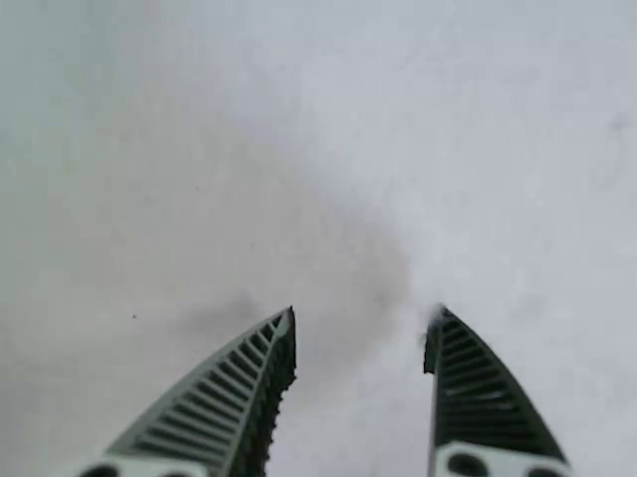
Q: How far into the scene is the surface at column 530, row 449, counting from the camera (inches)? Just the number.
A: 3.2
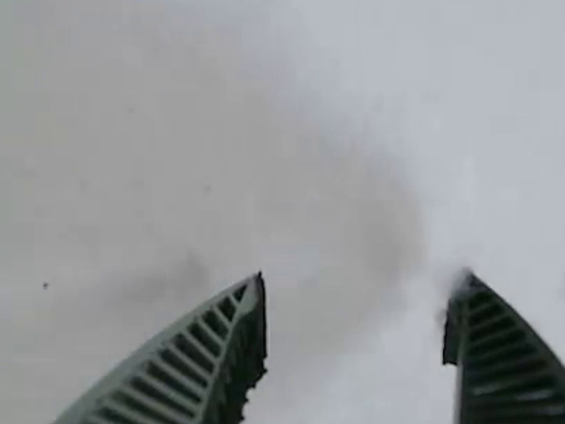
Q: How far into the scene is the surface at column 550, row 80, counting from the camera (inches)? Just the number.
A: 5.4
